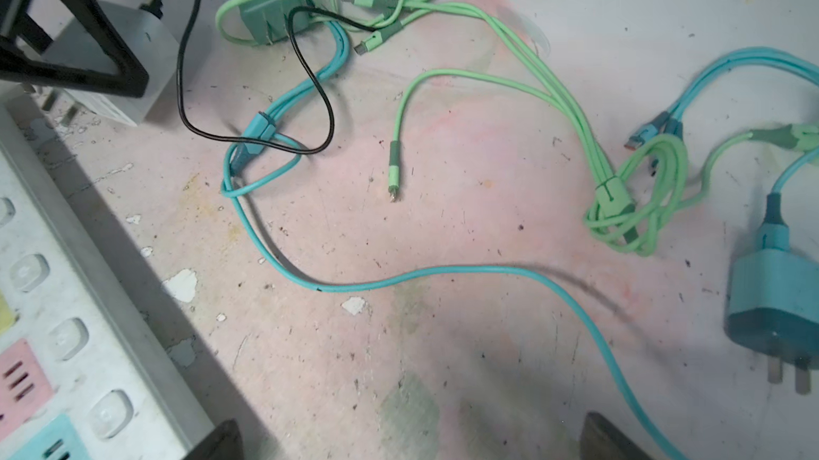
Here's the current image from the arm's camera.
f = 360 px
**Question:** The plug at (788, 294) doesn't move. Which way, right or left, does the white power strip at (66, 411) need to travel in the image to reach it?
**Answer:** right

**Question:** Ignoring left and right, is the plug at (788, 294) up or down from the green adapter at (265, 13) in the picture?
**Answer:** down

**Question:** in the picture, is the plug at (788, 294) down or up relative to the white power strip at (66, 411)?
**Answer:** up

**Question:** quick depth q: does the green adapter at (265, 13) need to go farther from the cam or closer to the cam to get to the white power strip at (66, 411)?
**Answer:** closer

**Question:** If the plug at (788, 294) were picked up and set down at the green adapter at (265, 13), which way would it have moved across the image: left or right?
**Answer:** left

